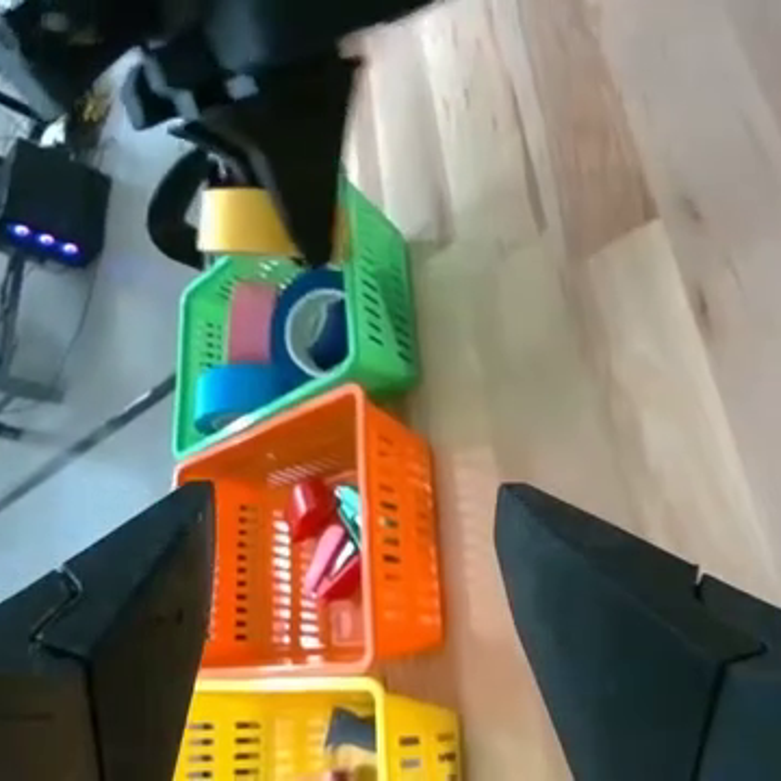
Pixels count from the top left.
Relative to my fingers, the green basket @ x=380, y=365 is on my right.
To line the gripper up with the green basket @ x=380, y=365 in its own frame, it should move 0.020 m right and 0.038 m down.
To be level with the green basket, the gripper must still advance 0.204 m.
